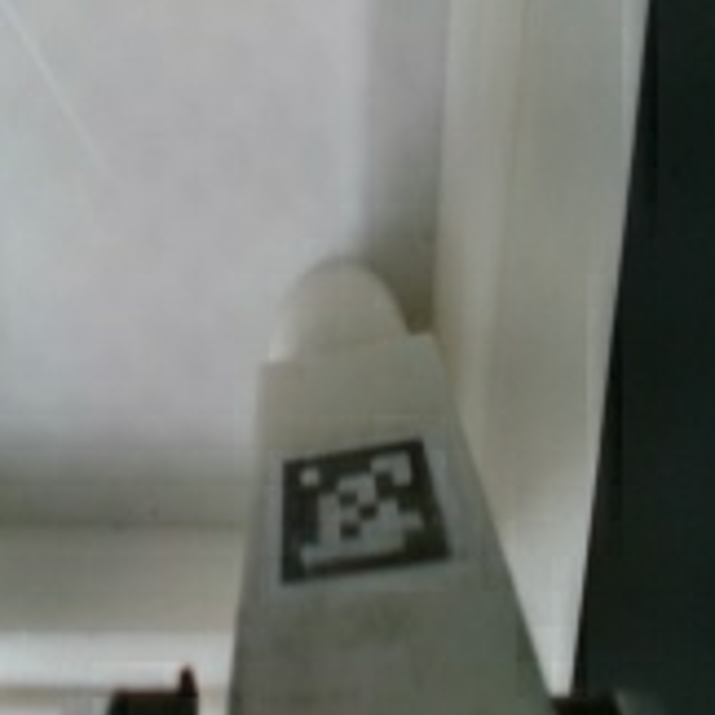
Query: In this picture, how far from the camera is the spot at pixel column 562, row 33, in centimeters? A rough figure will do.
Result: 12 cm
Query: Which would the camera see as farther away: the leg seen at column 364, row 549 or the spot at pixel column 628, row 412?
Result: The spot at pixel column 628, row 412
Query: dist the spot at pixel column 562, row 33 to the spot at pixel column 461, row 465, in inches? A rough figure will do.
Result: 2 in
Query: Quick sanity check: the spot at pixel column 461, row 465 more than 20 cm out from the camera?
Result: No
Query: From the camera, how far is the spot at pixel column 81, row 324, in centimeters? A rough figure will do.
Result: 14 cm
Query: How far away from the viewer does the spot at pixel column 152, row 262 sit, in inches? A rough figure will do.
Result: 6 in
